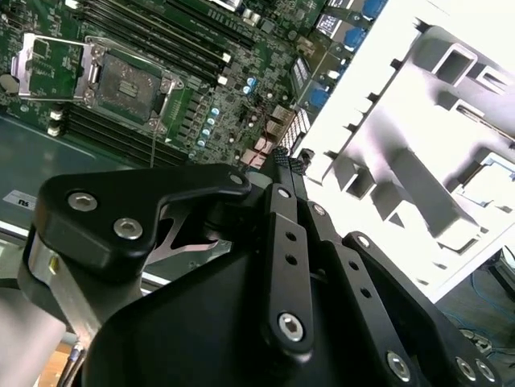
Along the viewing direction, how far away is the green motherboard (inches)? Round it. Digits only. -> 13
